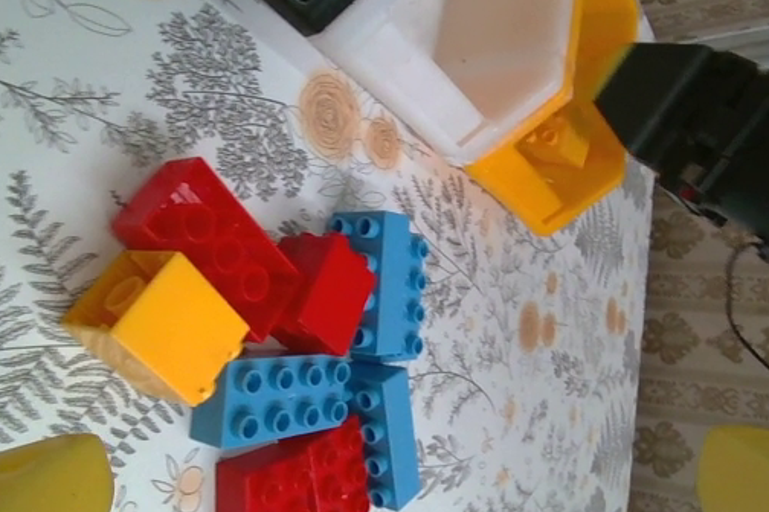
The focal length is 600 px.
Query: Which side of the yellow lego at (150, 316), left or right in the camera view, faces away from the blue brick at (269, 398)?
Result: Left.
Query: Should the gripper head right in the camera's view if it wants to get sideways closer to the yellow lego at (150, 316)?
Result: No.
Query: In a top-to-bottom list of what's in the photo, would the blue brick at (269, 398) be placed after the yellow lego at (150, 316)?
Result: Yes.
